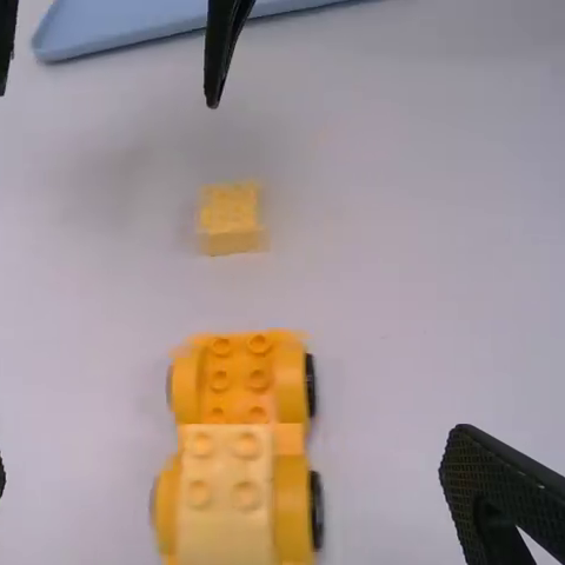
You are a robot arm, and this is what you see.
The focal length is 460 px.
State the up/down offset of the pale yellow block at pixel x=224, y=500 from the gripper's pointing line in the gripper frame. Answer in a sentence.
Go 0.057 meters down.

What side-to-side motion aligns the claw with the loose block at pixel x=232, y=219? Tell me briefly.
From here, 0.006 meters to the right.

Determine the axial distance between the fingertips and the pale yellow block at pixel x=224, y=500. Tell me briefly.
About 0.034 meters along the axis.

Tell me whether the jaws would still fall short of the loose block at pixel x=232, y=219 once pushed 0.3 meters along their axis.
No

